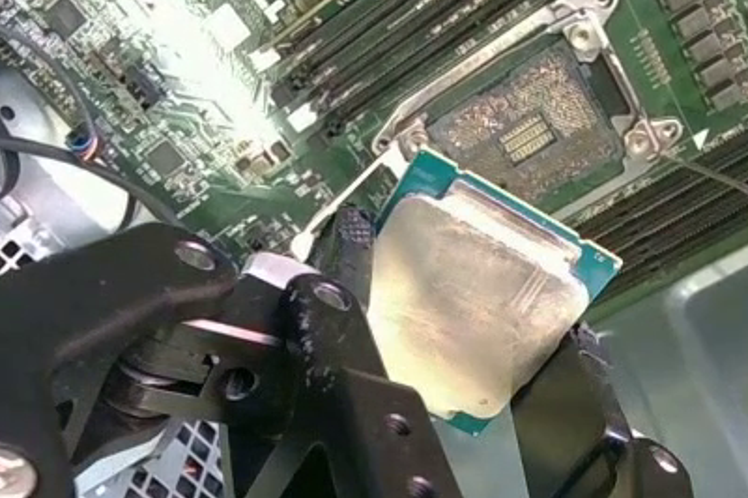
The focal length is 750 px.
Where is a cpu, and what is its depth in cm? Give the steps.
Pixel: (470, 298)
Edges: (375, 247), (554, 351)
Size in pixels = √((554 - 375)² + (351 - 247)²) = 207 px
Physical size ≈ 4.2 cm
Depth = focal length · physical size / size in pixels = 750 · 4.2 / 207 = 15.2 cm
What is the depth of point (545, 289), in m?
0.140
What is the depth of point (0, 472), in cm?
6.1
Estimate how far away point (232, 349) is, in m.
0.104
